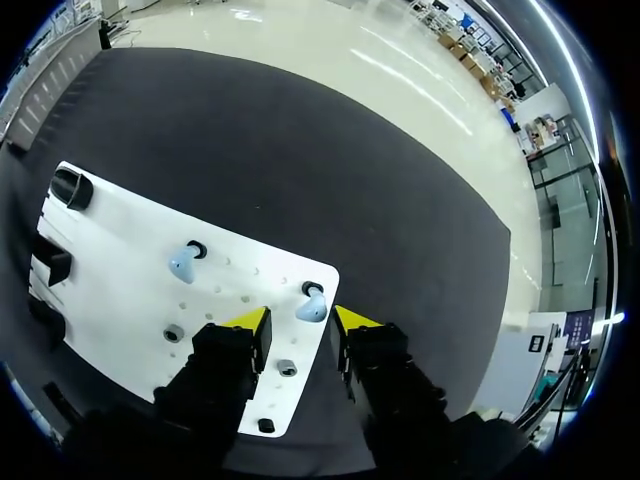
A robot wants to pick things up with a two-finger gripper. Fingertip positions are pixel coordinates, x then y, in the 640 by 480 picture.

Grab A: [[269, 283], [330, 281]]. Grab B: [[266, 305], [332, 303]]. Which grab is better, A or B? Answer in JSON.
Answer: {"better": "B", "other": "blocked"}

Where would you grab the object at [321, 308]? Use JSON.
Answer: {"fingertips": [[272, 301], [327, 303]]}

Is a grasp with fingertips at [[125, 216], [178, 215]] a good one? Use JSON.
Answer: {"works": false, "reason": "misses"}

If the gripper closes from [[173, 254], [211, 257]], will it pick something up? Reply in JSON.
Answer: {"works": true}

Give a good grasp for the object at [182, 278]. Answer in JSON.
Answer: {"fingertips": [[169, 253], [219, 266]]}

